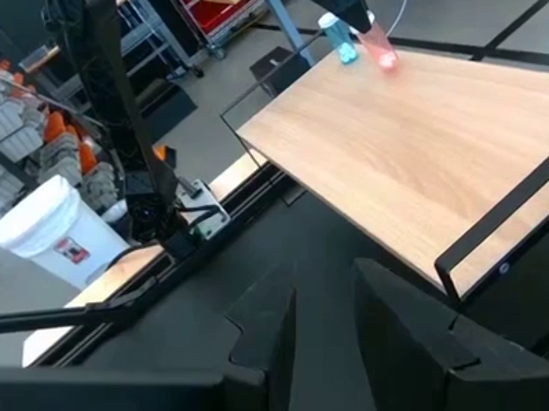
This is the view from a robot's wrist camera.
Which of the two, pixel (328, 275) or pixel (369, 22), is further from the camera? -> pixel (328, 275)
Hey, which is nearer the camera, pixel (337, 8) or pixel (531, 238)? -> pixel (531, 238)
How far off is pixel (62, 206) from whoever took this picture? -> around 223.5cm
What's the z-distance of pixel (106, 50) from the camera? -> around 48.8cm
Find the distance between pixel (83, 62) and the camera. -> around 49.2cm
